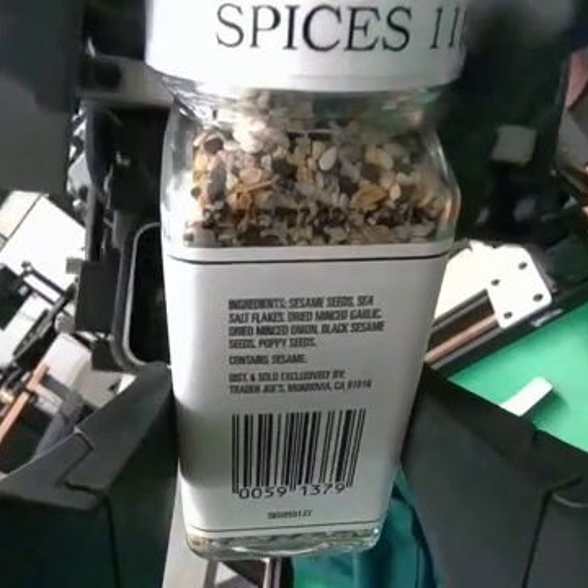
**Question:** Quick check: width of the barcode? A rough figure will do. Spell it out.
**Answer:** Two centimetres.

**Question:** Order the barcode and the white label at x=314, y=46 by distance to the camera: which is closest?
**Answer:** The white label.

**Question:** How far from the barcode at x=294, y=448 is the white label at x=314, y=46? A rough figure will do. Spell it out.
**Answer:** Six centimetres.

